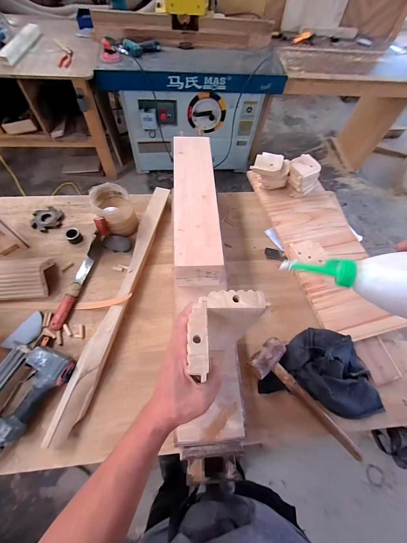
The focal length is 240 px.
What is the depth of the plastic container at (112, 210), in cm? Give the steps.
Edges: (106, 182), (125, 236)
Physical size parallel to the image plane ≈ 19.1 cm
Size in the image = √((125 - 106)² + (236 - 182)²) = 57 px
Distance from the camera = focal length · physical size / size in the image = 240 · 19.1 / 57 = 80.4 cm
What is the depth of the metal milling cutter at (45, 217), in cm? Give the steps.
Edges: (31, 219), (64, 219)
Physical size parallel to the image plane ≈ 11.7 cm
Size in the image = 64 - 31 = 33 px
Distance from the camera = focal length · physical size / size in the image = 240 · 11.7 / 33 = 85.1 cm
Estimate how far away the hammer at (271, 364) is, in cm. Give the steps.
Edges: (271, 338), (359, 461)
Physical size parallel to the image plane ≈ 39.1 cm
Size in the image = √((359 - 271)² + (461 - 338)²) = 151 px
Distance from the camera = focal length · physical size / size in the image = 240 · 39.1 / 151 = 62.1 cm
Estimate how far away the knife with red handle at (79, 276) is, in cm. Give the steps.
Edges: (101, 236), (53, 332)
Physical size parallel to the image plane ≈ 33.8 cm
Size in the image = √((101 - 53)² + (332 - 236)²) = 107 px
Distance from the camera = focal length · physical size / size in the image = 240 · 33.8 / 107 = 75.8 cm
